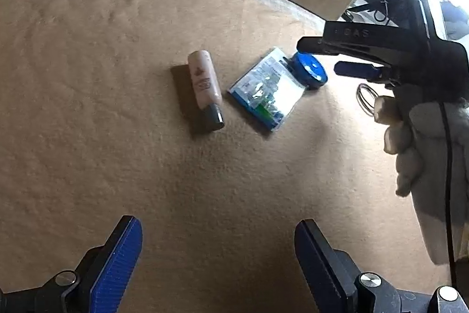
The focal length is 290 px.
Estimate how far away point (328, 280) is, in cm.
7.6
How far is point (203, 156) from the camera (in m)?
0.219
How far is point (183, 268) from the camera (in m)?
0.176
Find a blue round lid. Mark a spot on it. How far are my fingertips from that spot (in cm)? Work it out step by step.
Where the fingertips would meet: at (217, 218), depth ≈ 13.1 cm
Blue round lid: at (309, 71), depth ≈ 29.8 cm
Ahead = object depth - fingertip depth = 29.8 - 13.1 = 16.7 cm
Right of the fingertips ≈ 10.1 cm
Down from the fingertips ≈ -11.4 cm
Distance = √(ahead² + right² + down²) = √(16.7² + 10.1² + (-11.4)²) = 22.6 cm
